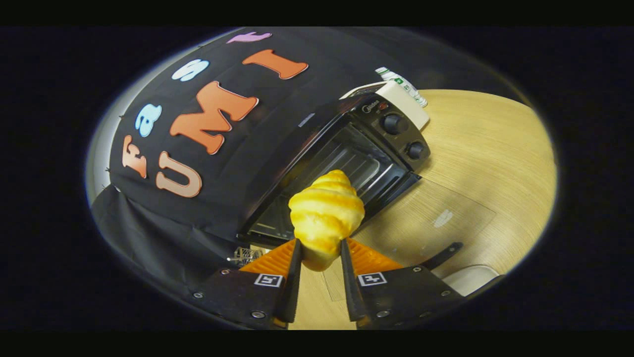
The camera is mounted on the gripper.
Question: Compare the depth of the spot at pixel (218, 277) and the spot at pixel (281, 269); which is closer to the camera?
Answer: The spot at pixel (218, 277), it seems.

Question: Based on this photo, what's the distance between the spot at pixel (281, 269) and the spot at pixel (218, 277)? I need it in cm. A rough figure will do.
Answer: The distance is about 5 cm.

